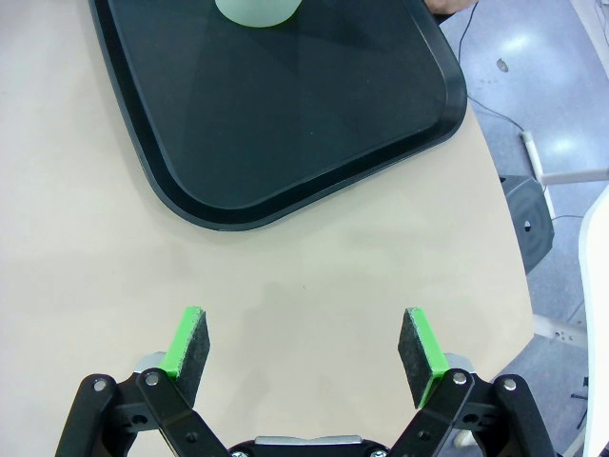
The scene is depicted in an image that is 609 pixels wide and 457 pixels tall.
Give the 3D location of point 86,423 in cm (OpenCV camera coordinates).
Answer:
(-5.6, 4.8, 6.6)

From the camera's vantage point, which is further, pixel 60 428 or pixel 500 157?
pixel 500 157

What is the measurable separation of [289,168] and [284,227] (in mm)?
41

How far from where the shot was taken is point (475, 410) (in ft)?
0.28

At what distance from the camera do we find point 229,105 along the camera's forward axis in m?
0.22

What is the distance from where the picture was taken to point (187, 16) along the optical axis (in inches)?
8.32

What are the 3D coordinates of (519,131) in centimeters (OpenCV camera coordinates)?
(103.9, -51.1, 140.1)

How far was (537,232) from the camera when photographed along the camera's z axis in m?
0.92

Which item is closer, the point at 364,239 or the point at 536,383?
the point at 364,239

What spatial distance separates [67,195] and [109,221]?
3.9cm

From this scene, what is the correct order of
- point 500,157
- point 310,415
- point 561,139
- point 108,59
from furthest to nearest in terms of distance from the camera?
point 561,139, point 500,157, point 310,415, point 108,59

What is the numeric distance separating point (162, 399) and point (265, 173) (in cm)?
17.4

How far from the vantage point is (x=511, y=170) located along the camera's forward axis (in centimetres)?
138.2

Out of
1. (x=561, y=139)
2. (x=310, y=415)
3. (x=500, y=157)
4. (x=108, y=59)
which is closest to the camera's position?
(x=108, y=59)

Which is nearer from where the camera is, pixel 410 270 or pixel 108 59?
pixel 108 59

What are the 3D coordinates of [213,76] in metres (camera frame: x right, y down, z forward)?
(-0.065, -0.113, 0.219)

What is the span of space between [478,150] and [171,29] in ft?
0.93

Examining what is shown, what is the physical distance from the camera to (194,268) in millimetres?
224

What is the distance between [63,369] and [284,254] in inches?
7.55

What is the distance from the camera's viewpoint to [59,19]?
18.4 cm

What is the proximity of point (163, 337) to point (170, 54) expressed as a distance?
0.659 ft

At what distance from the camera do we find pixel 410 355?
0.387ft

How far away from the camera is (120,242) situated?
209 mm
